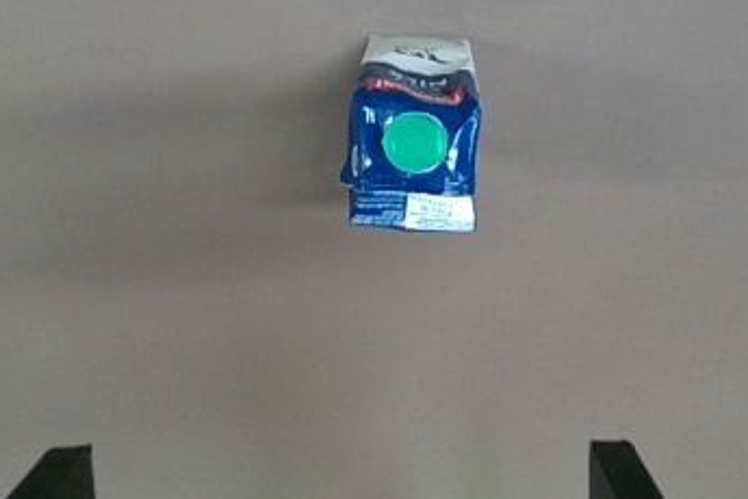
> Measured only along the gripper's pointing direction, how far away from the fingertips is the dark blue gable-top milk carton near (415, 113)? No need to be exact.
11 in
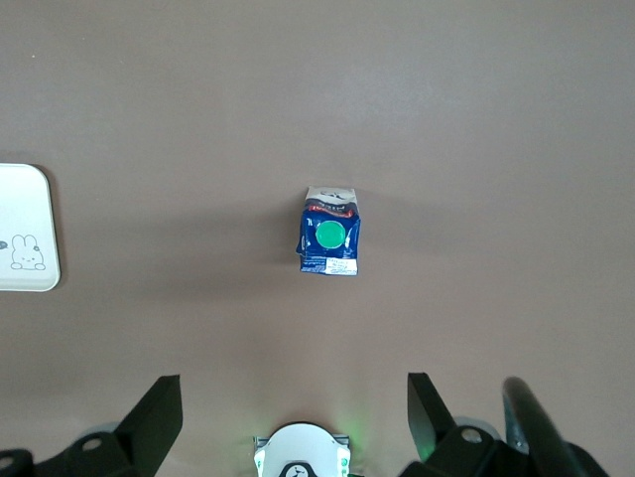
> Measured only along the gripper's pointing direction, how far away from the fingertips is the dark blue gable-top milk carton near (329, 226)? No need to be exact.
11 in
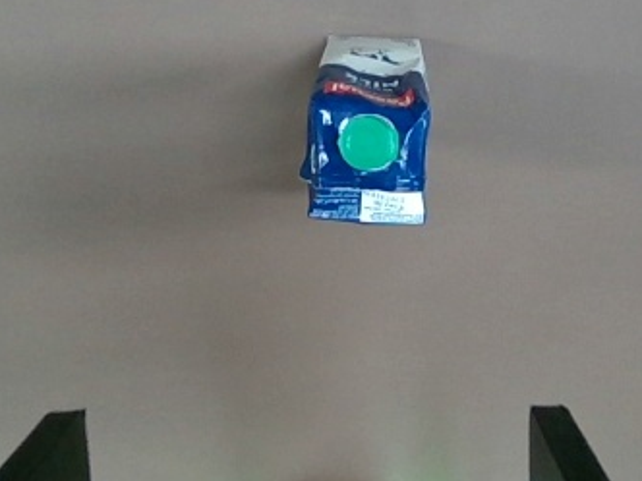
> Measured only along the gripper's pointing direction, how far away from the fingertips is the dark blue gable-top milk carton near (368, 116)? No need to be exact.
11 in
